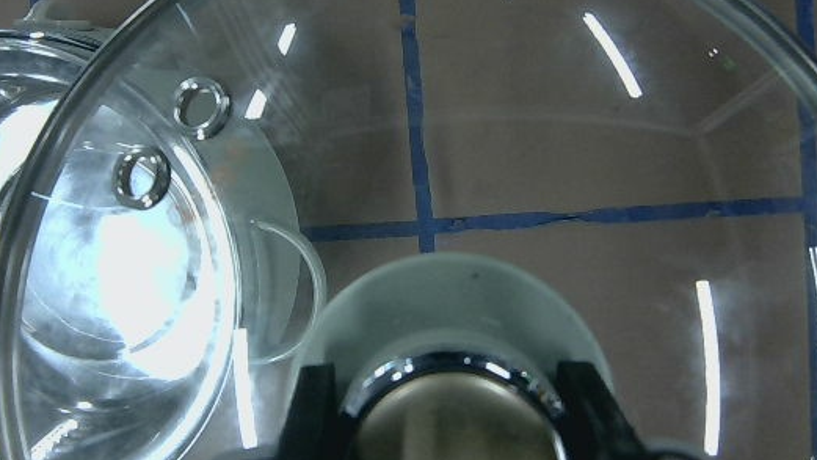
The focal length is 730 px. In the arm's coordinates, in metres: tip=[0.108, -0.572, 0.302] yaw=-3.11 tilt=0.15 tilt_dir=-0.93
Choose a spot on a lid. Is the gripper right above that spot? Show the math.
Lid: at (518, 82)
Spot straight below the gripper: (444, 404)
Offset right in the image ≈ 0.041 m
Offset up in the image ≈ 0.095 m
Image right, in the arm's axes = (cos(yaw), sin(yaw)) = (cos(-3.11), sin(-3.11)) = (-1.000, -0.032)
Image up, in the arm's axes = (-sin(yaw), cos(yaw)) = (0.032, -1.000)
Move = offset right × image right + offset up × image up = 0.041 × (-1.000, -0.032) + 0.095 × (0.032, -1.000) = (-0.038, -0.096) m
Goal = tip + move = (0.108, -0.572) + (-0.038, -0.096) = (0.070, -0.668) m
Distance to move = √((-0.038)² + (-0.096)²) = 0.103 m
Lined up (within 0.02 m)? 0.103 ≥ 0.02, so no
